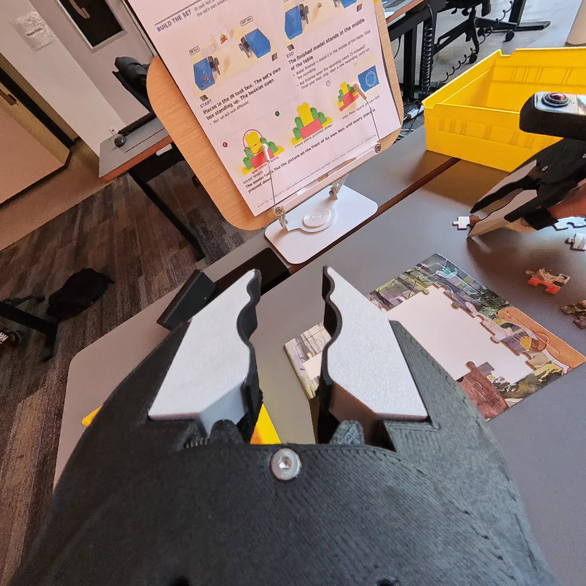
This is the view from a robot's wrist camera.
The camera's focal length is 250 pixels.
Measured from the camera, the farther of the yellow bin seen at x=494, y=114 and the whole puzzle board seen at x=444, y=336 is the yellow bin.
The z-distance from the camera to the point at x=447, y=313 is 35.0 cm.
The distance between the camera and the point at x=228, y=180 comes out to 36.6 cm.
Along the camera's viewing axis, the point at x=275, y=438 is 32.4 cm out.
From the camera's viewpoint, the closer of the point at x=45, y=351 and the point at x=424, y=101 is the point at x=424, y=101.
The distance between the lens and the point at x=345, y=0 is 32.0 cm.
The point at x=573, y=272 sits 32.7 cm from the camera.
